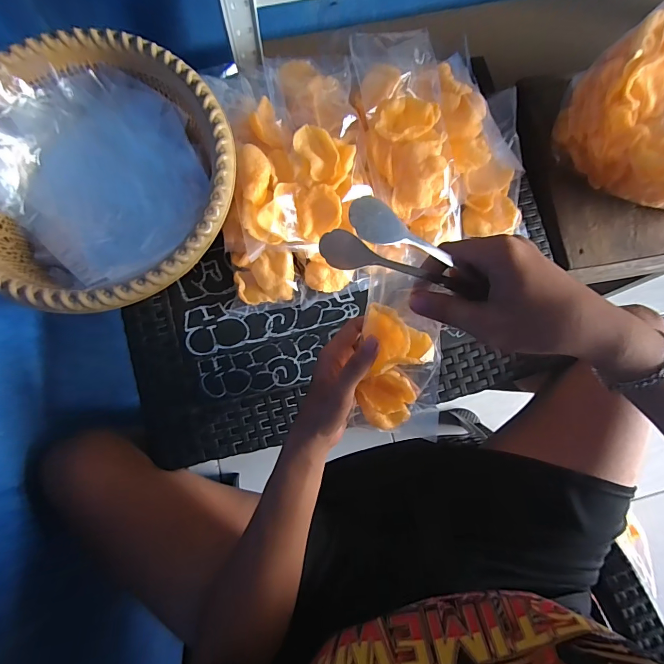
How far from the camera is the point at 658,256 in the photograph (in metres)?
0.504

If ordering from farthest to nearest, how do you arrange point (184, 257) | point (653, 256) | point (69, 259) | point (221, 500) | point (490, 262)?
point (653, 256), point (221, 500), point (69, 259), point (184, 257), point (490, 262)

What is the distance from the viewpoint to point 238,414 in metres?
0.451

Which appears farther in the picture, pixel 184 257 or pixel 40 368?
pixel 40 368

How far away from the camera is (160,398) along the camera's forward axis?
0.455m

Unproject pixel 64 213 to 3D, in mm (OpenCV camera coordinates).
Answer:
(-285, -126, 411)

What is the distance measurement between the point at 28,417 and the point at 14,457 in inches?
2.03

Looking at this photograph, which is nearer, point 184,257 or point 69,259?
point 184,257

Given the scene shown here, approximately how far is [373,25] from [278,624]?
106.1 centimetres

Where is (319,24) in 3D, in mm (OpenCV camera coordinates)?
(-27, -643, 808)

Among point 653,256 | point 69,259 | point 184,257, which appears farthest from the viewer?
point 653,256

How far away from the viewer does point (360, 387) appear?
0.376m

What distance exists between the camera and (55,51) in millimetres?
367

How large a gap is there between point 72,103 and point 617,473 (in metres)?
0.698

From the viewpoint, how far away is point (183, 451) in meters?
0.451

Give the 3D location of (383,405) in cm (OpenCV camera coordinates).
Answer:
(5.1, 7.2, 37.9)

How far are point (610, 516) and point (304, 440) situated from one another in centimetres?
34.9

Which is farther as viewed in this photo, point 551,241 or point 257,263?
point 551,241

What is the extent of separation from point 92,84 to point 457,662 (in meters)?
0.601

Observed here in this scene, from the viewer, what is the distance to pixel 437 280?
297mm

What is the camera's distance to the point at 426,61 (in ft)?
1.343

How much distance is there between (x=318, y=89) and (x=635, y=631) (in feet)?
2.286

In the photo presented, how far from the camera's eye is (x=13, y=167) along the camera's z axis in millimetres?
397
